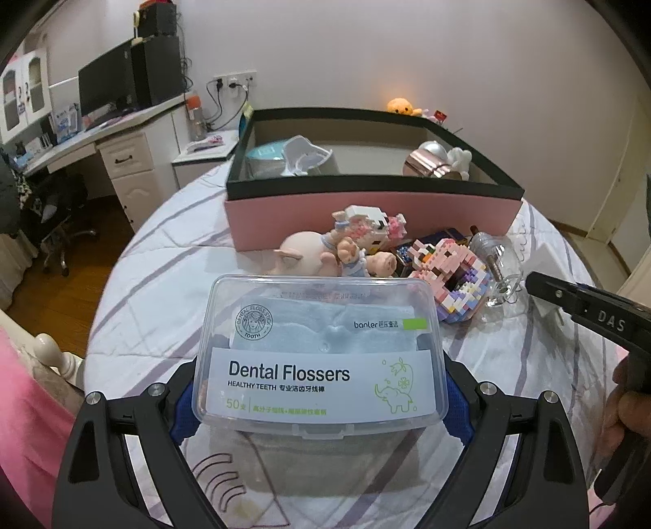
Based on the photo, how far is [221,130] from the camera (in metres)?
1.206

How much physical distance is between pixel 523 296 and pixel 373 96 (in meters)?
1.326

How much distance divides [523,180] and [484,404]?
82.28 inches

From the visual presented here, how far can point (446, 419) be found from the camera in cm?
7.3

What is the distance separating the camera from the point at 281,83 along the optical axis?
3.426ft

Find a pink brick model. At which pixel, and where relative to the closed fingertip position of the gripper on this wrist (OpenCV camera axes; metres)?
(451, 276), offset (0.089, -0.029, 0.022)

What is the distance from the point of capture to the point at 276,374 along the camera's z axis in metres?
0.074

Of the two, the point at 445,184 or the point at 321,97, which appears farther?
the point at 321,97

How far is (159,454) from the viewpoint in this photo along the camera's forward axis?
0.133ft

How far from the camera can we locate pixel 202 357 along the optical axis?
0.075 m

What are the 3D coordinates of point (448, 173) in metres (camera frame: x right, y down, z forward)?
(0.124, -0.090, 0.206)

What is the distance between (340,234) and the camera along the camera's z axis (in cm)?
14.5

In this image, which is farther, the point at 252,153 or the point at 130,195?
the point at 130,195

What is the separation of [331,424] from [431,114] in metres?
1.550

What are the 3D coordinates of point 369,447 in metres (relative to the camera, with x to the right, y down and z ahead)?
(0.024, 0.087, 0.097)

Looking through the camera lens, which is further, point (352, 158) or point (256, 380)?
point (352, 158)

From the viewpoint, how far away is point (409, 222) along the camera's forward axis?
0.632 ft

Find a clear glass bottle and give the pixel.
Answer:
[496,261]

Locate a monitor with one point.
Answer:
(105, 90)

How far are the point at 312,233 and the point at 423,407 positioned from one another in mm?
115
